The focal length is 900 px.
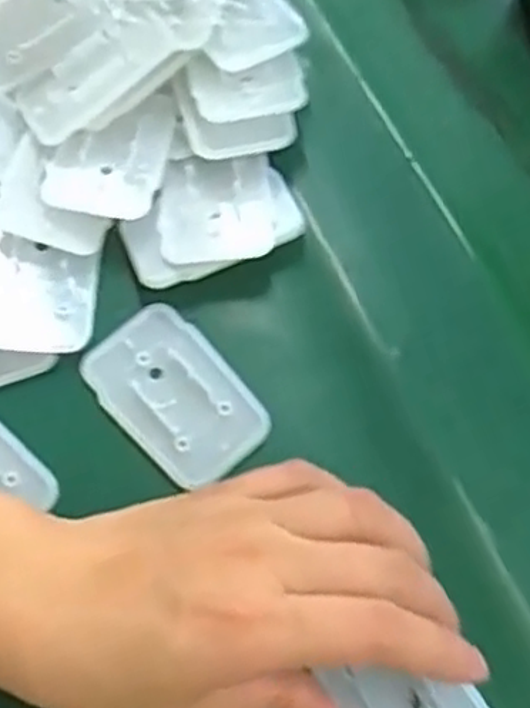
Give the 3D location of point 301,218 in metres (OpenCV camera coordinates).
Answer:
(0.014, -0.053, 0.352)

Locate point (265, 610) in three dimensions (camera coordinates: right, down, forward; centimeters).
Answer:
(0.0, 7.0, 25.0)

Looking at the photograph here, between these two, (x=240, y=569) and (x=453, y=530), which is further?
(x=453, y=530)

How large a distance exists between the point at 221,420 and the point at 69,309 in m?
0.074

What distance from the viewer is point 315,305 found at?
0.347 meters

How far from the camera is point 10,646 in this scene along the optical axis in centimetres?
25.3

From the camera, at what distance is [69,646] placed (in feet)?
0.829

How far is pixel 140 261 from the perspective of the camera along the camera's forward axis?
34.4cm

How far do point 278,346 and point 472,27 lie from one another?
181 millimetres

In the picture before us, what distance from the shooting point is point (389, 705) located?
29.9cm

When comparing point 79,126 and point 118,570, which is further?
point 79,126

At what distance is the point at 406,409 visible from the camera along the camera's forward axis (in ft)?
1.084

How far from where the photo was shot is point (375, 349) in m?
0.337

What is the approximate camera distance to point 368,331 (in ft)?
1.110

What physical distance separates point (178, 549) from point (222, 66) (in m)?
0.194

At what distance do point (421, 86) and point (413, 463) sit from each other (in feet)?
0.576

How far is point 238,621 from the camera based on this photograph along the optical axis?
0.247 m

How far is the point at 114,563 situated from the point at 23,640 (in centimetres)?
3.3

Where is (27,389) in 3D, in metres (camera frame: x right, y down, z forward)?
(-0.091, 0.014, 0.339)

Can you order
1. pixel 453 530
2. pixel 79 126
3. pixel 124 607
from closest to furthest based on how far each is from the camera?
pixel 124 607 < pixel 453 530 < pixel 79 126

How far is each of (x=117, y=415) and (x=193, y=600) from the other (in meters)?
0.101

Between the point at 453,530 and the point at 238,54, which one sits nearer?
the point at 453,530

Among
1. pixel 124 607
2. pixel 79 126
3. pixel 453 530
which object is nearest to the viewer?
pixel 124 607
